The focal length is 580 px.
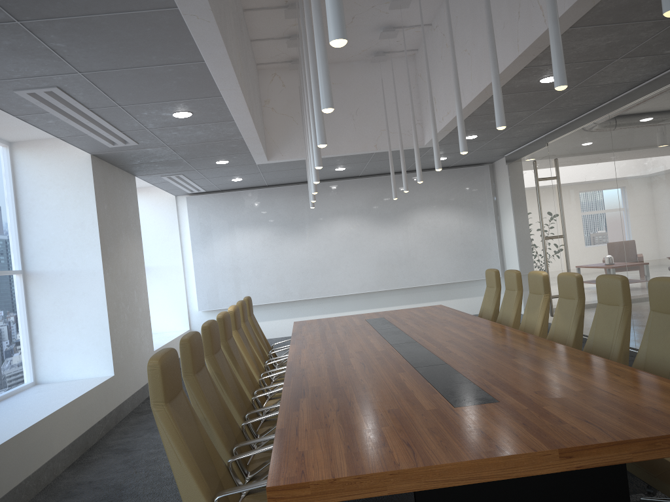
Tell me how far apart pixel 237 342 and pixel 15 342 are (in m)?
3.04

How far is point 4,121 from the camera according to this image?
6567mm

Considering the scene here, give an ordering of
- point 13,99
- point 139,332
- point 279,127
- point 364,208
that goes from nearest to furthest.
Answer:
point 13,99
point 139,332
point 279,127
point 364,208

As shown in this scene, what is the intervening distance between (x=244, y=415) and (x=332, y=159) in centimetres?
619

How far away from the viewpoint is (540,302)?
21.1 ft

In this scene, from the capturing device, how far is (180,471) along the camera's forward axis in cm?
298

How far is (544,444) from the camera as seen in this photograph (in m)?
2.57

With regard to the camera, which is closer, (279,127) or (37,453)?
(37,453)

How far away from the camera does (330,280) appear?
492 inches

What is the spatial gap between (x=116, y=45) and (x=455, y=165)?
31.0ft

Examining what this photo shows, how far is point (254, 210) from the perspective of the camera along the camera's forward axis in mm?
12436

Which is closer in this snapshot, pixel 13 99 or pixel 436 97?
pixel 13 99

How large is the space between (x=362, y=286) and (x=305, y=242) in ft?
5.12

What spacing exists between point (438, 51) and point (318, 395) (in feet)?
19.2

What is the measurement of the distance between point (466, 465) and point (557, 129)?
8.18 m

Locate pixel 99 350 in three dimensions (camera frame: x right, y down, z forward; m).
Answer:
(-3.05, 1.29, 7.53)

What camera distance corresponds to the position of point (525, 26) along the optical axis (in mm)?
5183

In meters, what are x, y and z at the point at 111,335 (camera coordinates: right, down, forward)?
(-2.93, 1.11, 7.60)

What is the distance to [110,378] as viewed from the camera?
7.38 m

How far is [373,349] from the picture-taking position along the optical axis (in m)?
5.57

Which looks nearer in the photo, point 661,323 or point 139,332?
point 661,323

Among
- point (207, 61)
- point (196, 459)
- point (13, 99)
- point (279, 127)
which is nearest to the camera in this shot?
point (196, 459)

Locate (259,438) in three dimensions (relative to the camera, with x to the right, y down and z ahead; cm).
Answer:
(-49, 122, 377)
